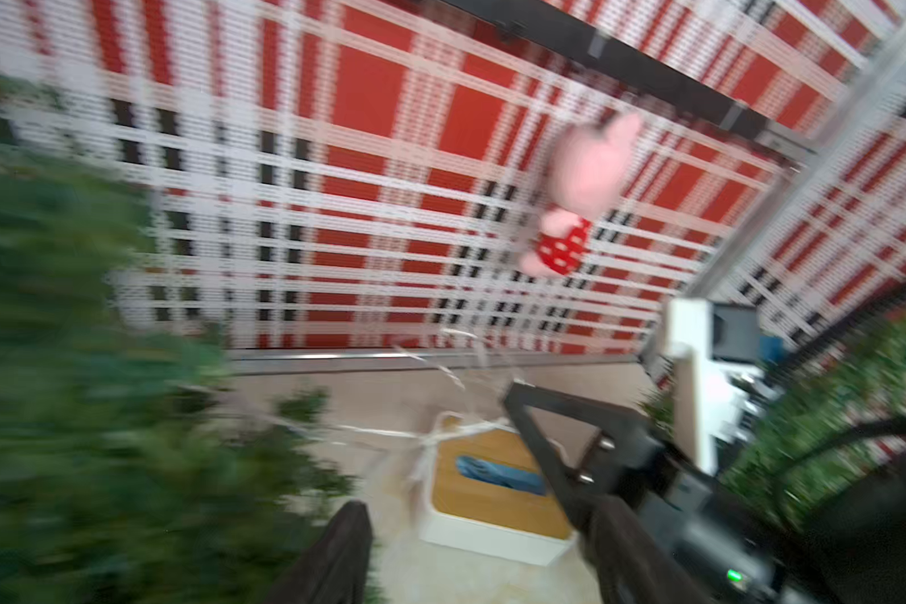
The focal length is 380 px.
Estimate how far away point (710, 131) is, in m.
0.542
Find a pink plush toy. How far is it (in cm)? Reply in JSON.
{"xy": [592, 156], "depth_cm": 40.3}
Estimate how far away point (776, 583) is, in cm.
18.1
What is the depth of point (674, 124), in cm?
51.8
